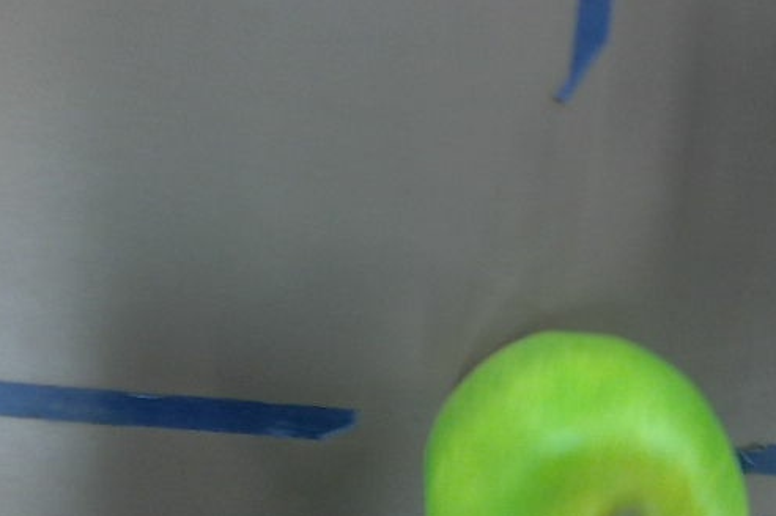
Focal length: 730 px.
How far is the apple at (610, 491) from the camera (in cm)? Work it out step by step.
Physical size ≈ 8.5 cm
Edge pixels: (425, 491), (745, 491)
Size in pixels = 745 - 425 = 320 px
Depth = focal length · physical size / size in pixels = 730 · 8.5 / 320 = 19.4 cm
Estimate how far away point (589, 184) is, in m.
0.213
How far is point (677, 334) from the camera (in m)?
0.221
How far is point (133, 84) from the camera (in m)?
0.199
